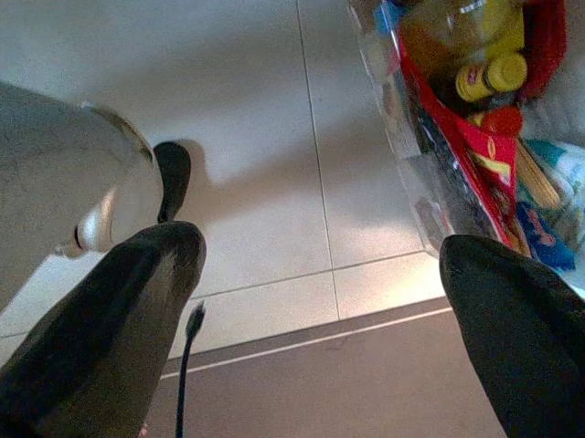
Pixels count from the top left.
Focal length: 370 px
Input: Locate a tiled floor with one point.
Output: x=257, y=137
